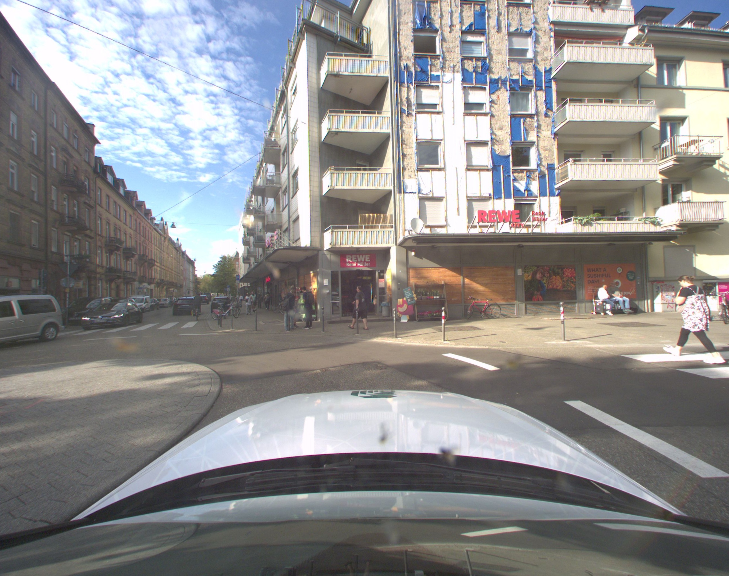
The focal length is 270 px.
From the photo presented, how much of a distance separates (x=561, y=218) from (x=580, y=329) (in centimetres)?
700

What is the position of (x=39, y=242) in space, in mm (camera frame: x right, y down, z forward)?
(-25223, -3325, 20861)

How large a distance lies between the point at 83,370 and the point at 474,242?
1224cm

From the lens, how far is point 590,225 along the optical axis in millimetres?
12646

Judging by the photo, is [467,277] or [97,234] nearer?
[467,277]

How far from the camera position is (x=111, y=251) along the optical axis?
3400 cm

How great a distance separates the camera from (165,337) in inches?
406

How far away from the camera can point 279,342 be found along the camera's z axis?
8.49 metres

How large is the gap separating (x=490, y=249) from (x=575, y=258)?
437 centimetres

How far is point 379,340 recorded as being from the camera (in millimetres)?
8357

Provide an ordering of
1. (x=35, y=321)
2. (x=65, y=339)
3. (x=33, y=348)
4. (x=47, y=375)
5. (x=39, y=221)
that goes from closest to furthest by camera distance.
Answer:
1. (x=47, y=375)
2. (x=33, y=348)
3. (x=35, y=321)
4. (x=65, y=339)
5. (x=39, y=221)

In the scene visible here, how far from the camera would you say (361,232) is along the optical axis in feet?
42.6

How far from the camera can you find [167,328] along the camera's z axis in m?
13.7

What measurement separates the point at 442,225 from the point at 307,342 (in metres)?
8.50

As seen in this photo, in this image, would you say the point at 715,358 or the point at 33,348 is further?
the point at 33,348

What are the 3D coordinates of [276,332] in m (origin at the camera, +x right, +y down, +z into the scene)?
(-3.69, 1.80, 10.84)

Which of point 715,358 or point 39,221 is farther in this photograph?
point 39,221

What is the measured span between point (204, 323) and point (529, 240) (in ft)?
58.0

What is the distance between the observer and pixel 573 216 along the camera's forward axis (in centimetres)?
1276

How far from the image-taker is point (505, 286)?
521 inches

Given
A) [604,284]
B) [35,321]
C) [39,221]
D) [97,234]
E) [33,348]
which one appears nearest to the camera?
[33,348]

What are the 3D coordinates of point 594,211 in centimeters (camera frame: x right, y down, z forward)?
(1240, -410, 1507)

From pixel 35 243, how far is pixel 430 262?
29153 mm
